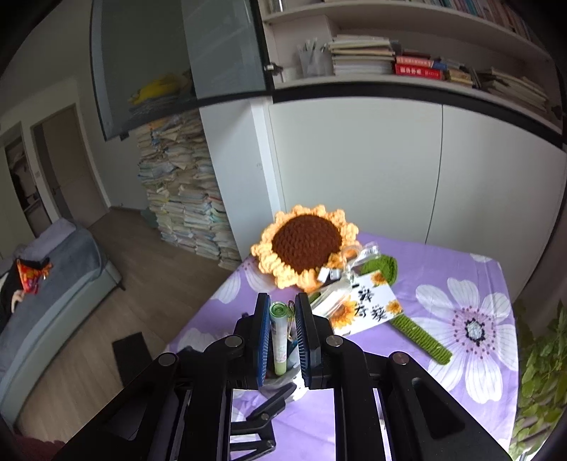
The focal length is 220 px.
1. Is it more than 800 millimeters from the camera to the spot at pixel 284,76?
no
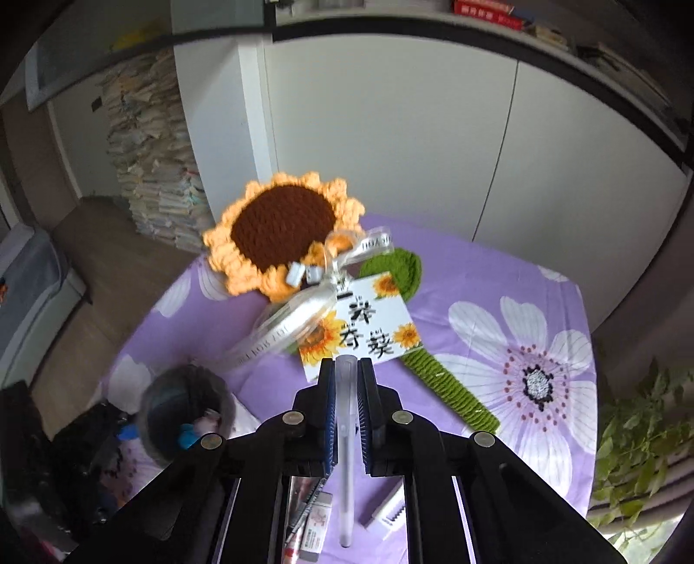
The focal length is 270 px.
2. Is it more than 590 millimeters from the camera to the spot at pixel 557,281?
no
